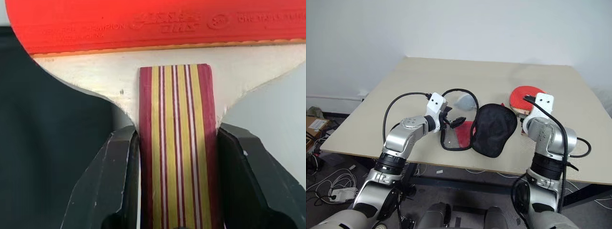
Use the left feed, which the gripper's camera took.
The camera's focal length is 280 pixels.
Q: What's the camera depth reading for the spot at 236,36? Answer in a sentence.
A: It's roughly 10.2 centimeters from the lens.
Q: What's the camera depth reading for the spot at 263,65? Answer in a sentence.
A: It's roughly 10.1 centimeters from the lens.
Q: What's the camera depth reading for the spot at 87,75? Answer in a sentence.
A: It's roughly 10.4 centimeters from the lens.
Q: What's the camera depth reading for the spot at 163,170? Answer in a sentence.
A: It's roughly 8.4 centimeters from the lens.
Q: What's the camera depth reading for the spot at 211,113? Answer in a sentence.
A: It's roughly 9.2 centimeters from the lens.
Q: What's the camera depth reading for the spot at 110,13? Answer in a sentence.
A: It's roughly 10.5 centimeters from the lens.
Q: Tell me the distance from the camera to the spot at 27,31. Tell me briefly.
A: Roughly 10.6 centimeters.
